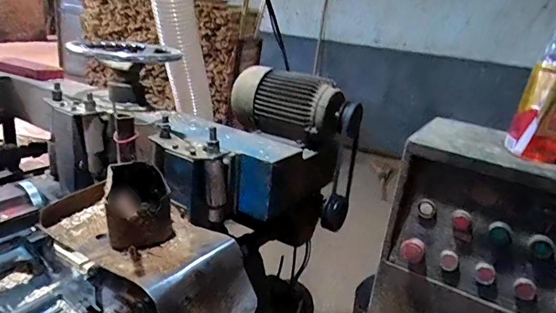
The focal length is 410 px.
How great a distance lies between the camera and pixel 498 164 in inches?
23.05

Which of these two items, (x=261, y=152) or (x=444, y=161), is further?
(x=261, y=152)

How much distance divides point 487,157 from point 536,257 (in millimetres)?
157

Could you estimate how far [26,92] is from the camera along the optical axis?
1273mm

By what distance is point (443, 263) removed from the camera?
0.668 metres

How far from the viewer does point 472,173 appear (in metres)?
0.609

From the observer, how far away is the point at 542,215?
570 millimetres

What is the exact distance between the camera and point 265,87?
1.068m

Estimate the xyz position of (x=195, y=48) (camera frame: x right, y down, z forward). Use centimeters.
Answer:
(-27.4, -36.1, 136.6)

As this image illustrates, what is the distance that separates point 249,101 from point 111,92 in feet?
1.271

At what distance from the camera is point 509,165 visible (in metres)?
0.580

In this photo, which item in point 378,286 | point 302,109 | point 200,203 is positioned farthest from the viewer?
point 302,109

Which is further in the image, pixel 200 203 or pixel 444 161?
pixel 200 203

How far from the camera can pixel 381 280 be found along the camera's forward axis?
74.7cm

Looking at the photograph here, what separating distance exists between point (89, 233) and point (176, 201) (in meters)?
0.175

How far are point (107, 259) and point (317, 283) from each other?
5.093 feet

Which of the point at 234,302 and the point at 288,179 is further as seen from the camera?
the point at 288,179

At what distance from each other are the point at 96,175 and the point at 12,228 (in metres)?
0.220

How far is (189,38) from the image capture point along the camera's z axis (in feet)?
4.360

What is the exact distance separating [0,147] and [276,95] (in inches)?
40.89

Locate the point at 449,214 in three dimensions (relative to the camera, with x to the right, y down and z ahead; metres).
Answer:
(0.272, 0.092, 0.648)

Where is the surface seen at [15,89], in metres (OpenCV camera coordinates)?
(-0.817, -0.207, 1.275)

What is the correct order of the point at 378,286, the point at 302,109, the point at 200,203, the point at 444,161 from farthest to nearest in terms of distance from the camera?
1. the point at 302,109
2. the point at 200,203
3. the point at 378,286
4. the point at 444,161
